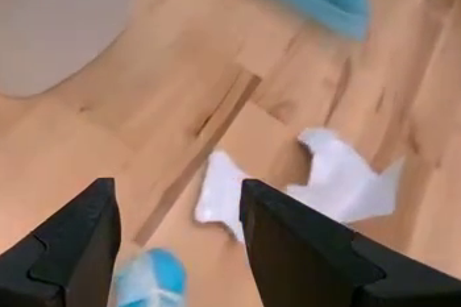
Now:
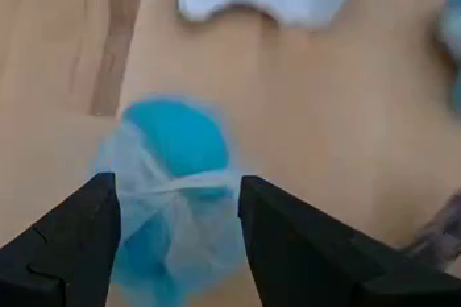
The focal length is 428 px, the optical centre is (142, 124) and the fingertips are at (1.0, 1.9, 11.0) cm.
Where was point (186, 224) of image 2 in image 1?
out of view
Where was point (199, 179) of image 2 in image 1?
[168, 292]
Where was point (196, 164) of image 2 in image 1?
[170, 286]
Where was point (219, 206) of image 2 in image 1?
out of view
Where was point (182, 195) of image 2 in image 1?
[158, 295]
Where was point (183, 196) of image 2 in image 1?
[159, 296]
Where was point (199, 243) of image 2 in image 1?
out of view
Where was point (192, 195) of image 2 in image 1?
[162, 297]
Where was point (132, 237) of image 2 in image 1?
[127, 305]
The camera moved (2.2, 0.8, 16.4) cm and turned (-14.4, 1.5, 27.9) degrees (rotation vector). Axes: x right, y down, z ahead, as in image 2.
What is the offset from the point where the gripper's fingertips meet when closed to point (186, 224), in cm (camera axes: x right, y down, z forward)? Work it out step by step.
Same point in image 1: out of view, so can't triangulate
Depth ≈ 10.9 cm
Right of the camera = (x - centre x) * depth / focal length = (186 - 142) * 10.9 / 428 = 1.1 cm
Down from the camera = (y - centre y) * depth / focal length = (224 - 124) * 10.9 / 428 = 2.5 cm
From the fingertips = (right, down, depth) - fingertips = (1.1, 2.5, 10.9) - (1.0, 1.9, 11.0) = (0.1, 0.6, -0.1) cm
If I closed now, would that point be between the fingertips? yes
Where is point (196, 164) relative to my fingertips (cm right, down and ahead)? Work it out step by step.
Same point in image 1: (170, 286)
Lens distortion: small, but there's too little parallax to triangulate reliably
Depth ≈ 11.4 cm
Right of the camera = (x - centre x) * depth / focal length = (196 - 142) * 11.4 / 428 = 1.4 cm
Down from the camera = (y - centre y) * depth / focal length = (164 - 124) * 11.4 / 428 = 1.1 cm
From the fingertips = (right, down, depth) - fingertips = (1.4, 1.1, 11.4) - (1.0, 1.9, 11.0) = (0.4, -0.8, 0.4) cm
If I closed now, would that point be between the fingertips? maybe
